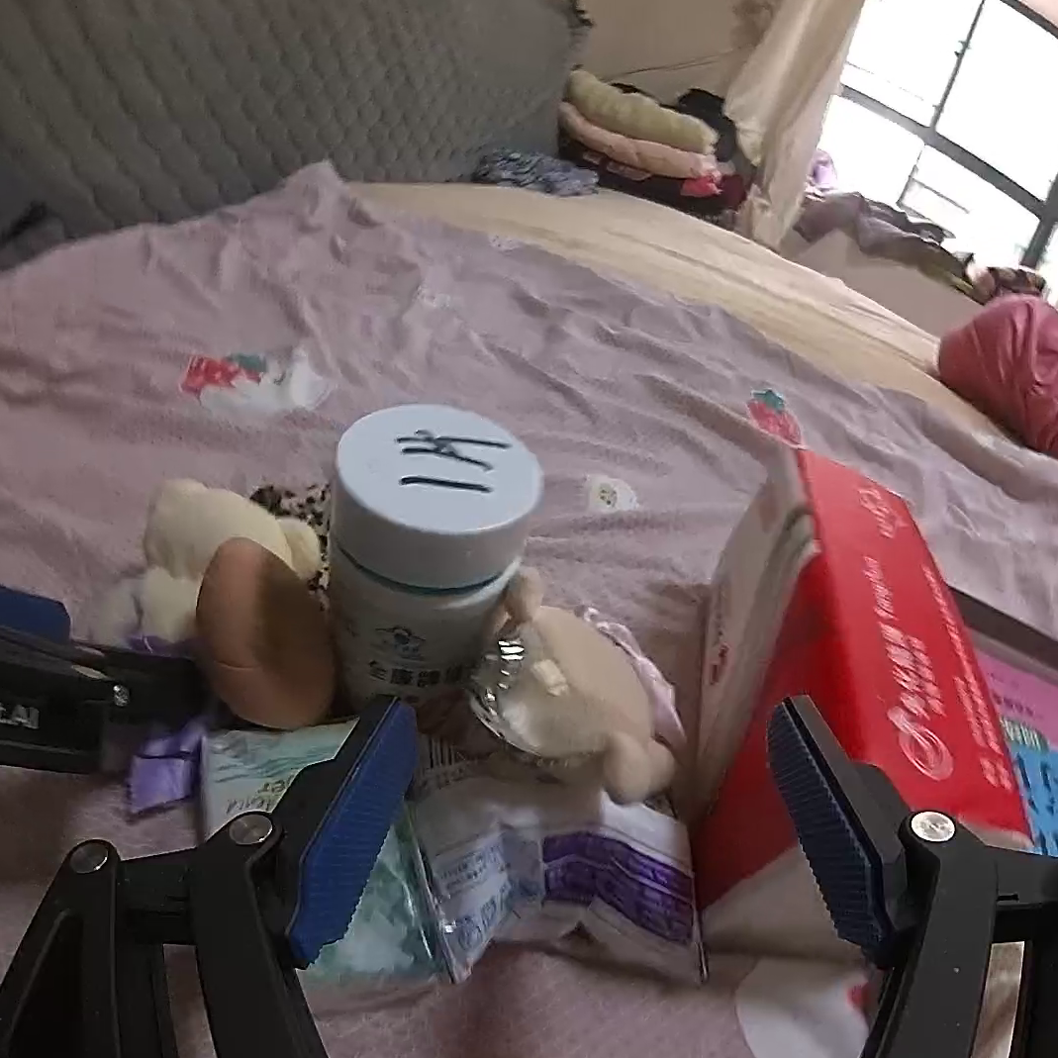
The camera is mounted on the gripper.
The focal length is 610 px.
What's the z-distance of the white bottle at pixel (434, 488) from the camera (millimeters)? About 128 millimeters
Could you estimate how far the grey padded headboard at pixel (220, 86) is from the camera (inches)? About 18.2 inches
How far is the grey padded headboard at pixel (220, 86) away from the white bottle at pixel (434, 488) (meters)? About 0.746 meters
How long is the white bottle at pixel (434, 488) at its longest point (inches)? About 3.0 inches
